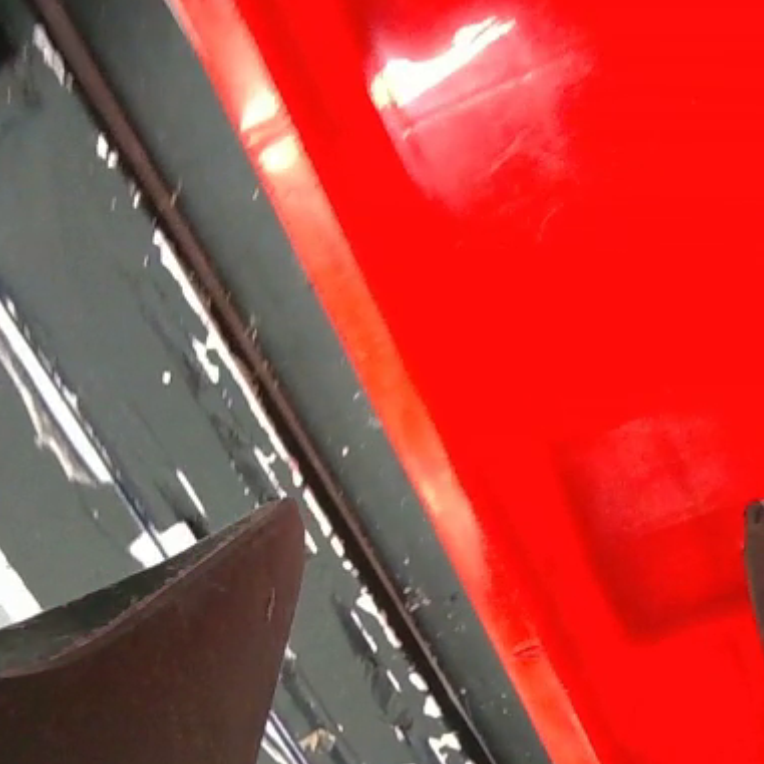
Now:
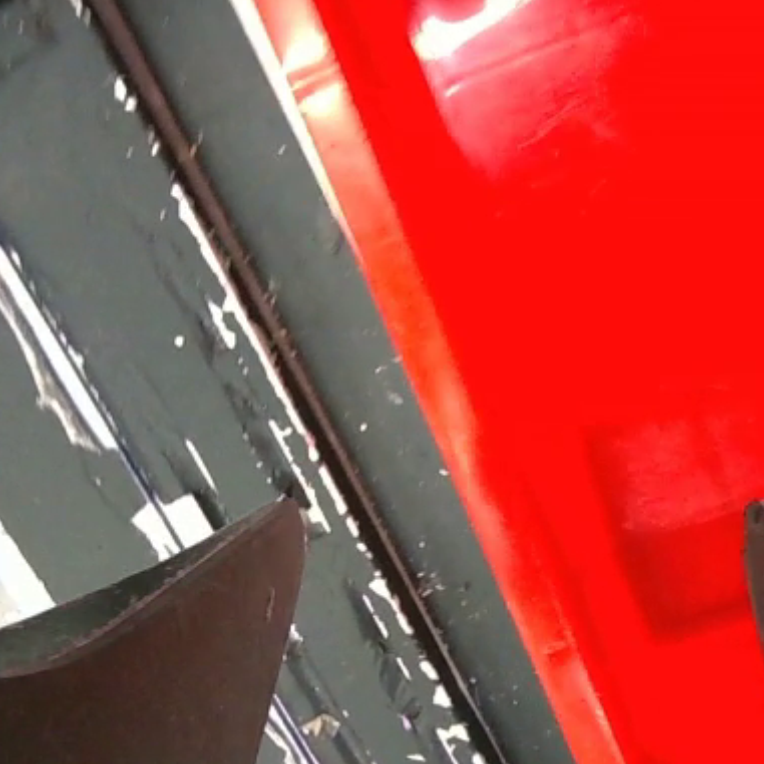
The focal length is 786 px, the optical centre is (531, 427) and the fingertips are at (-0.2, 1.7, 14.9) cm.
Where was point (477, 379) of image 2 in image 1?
[436, 398]
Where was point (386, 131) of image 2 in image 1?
[338, 174]
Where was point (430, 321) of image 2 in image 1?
[387, 348]
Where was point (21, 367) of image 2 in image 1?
[19, 409]
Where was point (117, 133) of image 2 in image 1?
[100, 187]
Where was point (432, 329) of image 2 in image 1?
[389, 355]
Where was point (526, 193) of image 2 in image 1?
[487, 221]
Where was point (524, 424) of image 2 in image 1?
[494, 439]
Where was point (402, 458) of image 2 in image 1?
[383, 478]
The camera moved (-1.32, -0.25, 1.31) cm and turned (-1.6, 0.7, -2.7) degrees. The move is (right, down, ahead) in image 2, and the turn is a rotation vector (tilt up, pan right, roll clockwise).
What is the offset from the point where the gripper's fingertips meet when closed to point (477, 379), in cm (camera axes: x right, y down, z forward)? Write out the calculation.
In image 1: (436, 398)
Lens distortion: small
Without the rotation = (436, 398) rotated by (1.6, -0.7, 2.7) degrees = (428, 371)
Shift in x = 428 - 477 = -49 px
Pixels from centre = 428 - 531 = -103 px
Depth = (focal length * move right - pixels from centre * move ahead) / shift = (786 * (-1.32) - (-103) * 1.31) / (-49) = (-1037.52 - (-134.93)) / (-49) = -902.59 / (-49) = 18.4 cm
Right of the camera = (x - centre x) * depth / focal length = (477 - 531) * 18.4 / 786 = -1.3 cm
Down from the camera = (y - centre y) * depth / focal length = (379 - 427) * 18.4 / 786 = -1.1 cm
From the fingertips = (right, down, depth) - fingertips = (-1.3, -1.1, 18.4) - (-0.2, 1.7, 14.9) = (-1.1, -2.8, 3.5) cm
Would closing now pinch that exact spot? no
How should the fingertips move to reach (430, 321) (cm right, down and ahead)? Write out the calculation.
In image 1: (387, 348)
Lens distortion: small
Without the rotation = (387, 348) rotated by (1.6, -0.7, 2.7) degrees = (381, 319)
Shift in x = 381 - 430 = -49 px
Pixels from centre = 381 - 531 = -150 px
Depth = (focal length * move right - pixels from centre * move ahead) / shift = (786 * (-1.32) - (-150) * 1.31) / (-49) = (-1037.52 - (-196.5)) / (-49) = -841.02 / (-49) = 17.2 cm
Right of the camera = (x - centre x) * depth / focal length = (430 - 531) * 17.2 / 786 = -2.2 cm
Down from the camera = (y - centre y) * depth / focal length = (321 - 427) * 17.2 / 786 = -2.3 cm
From the fingertips = (right, down, depth) - fingertips = (-2.2, -2.3, 17.2) - (-0.2, 1.7, 14.9) = (-2.0, -4.0, 2.3) cm
Would closing now pinch that exact spot? no
